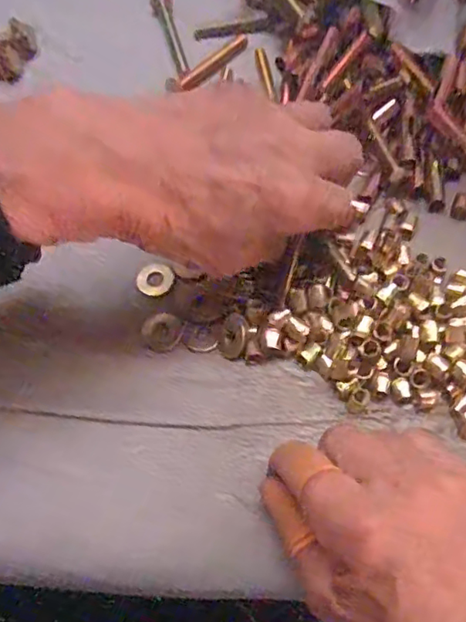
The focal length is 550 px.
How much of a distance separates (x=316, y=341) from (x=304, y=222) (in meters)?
0.06

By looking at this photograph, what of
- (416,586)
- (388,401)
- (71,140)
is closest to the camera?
(416,586)

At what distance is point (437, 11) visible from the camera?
0.35 metres

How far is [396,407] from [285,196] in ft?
0.37

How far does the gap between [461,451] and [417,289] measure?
8.6cm

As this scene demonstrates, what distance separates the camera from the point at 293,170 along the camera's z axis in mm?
251

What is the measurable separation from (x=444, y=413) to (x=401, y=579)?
0.10 m

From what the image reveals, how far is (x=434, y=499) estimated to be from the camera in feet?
0.62

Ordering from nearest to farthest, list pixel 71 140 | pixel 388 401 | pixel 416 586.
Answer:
pixel 416 586
pixel 71 140
pixel 388 401

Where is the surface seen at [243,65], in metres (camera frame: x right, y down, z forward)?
(0.008, -0.145, 0.379)

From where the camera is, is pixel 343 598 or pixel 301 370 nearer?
pixel 343 598

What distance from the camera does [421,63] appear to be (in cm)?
34.1

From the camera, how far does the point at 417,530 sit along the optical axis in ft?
0.60

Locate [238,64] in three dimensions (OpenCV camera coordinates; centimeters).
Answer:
(0.6, -14.6, 38.0)

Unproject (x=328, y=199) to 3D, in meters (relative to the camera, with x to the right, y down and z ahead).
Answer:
(0.043, -0.046, 0.258)

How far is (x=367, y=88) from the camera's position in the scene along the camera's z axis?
0.33 metres

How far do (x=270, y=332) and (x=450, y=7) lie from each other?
227mm

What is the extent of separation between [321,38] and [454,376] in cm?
21.3

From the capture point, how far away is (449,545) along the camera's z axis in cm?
18.7

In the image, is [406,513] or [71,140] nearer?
[406,513]

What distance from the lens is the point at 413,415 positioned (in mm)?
265

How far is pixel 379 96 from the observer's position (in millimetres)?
332
